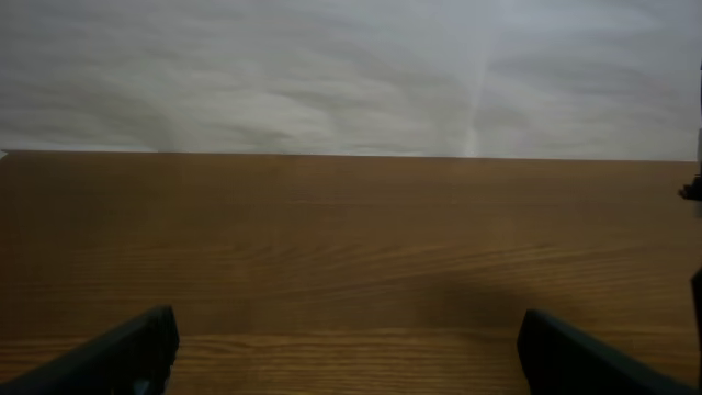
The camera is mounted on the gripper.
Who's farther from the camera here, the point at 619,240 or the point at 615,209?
The point at 615,209 is farther.
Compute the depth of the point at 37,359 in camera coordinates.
Close to 27.7 centimetres.
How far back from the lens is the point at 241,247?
Maybe 40.6 centimetres.
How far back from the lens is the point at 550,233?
Roughly 45.1 centimetres from the viewpoint.
